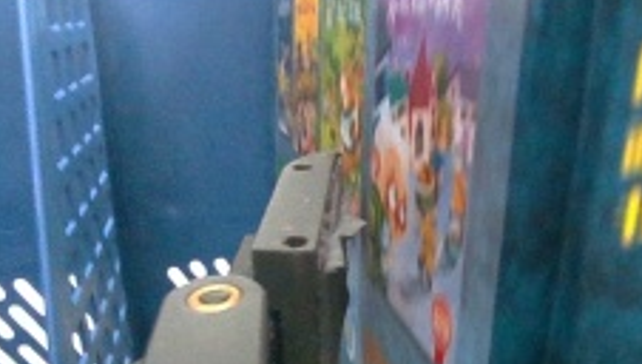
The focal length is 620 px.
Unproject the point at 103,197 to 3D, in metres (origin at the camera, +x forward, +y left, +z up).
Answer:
(0.247, 0.082, -0.006)

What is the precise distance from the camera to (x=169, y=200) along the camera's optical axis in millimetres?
272

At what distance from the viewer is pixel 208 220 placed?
10.90 inches

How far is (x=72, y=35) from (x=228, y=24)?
0.200ft

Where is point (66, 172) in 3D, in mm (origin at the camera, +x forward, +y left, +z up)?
(197, 76, 3)

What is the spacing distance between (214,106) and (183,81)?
1.6 cm

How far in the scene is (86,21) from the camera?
0.239 m

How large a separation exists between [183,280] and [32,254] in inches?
2.36

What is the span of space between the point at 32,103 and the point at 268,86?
110mm

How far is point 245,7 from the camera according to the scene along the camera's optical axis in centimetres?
25.4

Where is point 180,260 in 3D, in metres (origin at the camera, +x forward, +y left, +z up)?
(0.280, 0.061, -0.035)

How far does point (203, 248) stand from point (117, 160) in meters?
0.051

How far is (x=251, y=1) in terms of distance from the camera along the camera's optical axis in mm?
254

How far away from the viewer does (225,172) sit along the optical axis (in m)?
0.272

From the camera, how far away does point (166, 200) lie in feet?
0.892

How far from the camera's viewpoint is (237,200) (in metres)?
0.276

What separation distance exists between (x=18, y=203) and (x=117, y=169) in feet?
0.128

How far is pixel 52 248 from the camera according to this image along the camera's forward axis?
0.175 metres
